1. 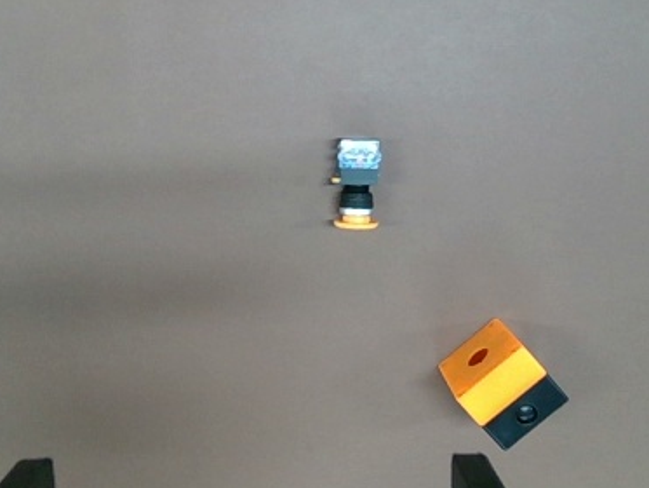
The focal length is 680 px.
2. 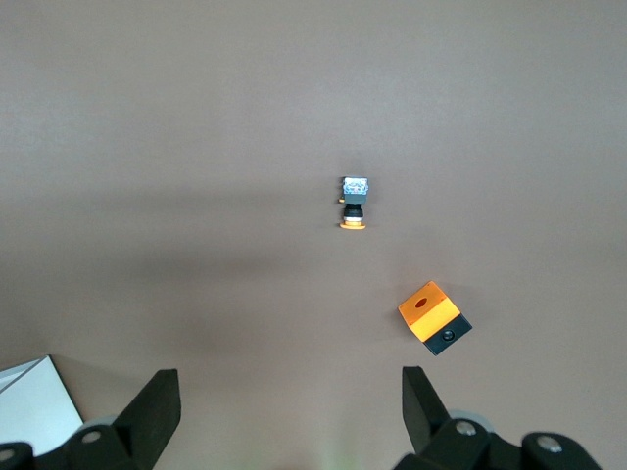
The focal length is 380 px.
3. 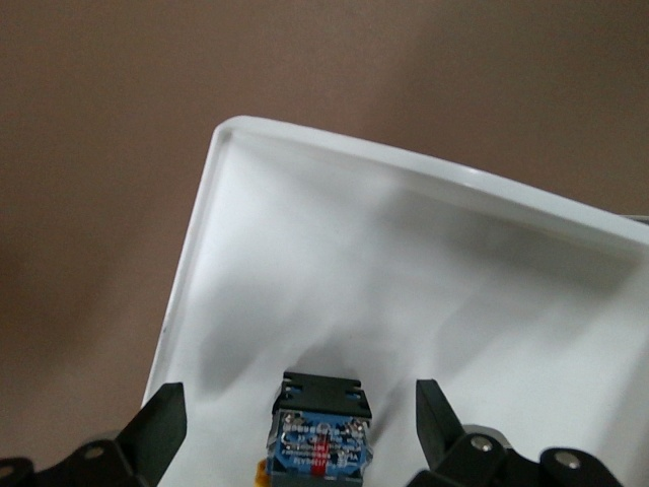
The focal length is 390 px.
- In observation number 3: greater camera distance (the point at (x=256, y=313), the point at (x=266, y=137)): point at (x=256, y=313)
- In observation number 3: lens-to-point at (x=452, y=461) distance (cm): 10
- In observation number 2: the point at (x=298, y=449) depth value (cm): 69
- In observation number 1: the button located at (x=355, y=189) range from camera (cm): 59
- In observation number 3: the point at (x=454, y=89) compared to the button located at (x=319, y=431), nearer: button located at (x=319, y=431)
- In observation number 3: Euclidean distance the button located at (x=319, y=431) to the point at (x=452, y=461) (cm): 7
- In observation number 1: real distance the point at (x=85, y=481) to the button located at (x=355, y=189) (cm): 38
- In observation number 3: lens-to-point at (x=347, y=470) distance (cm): 15
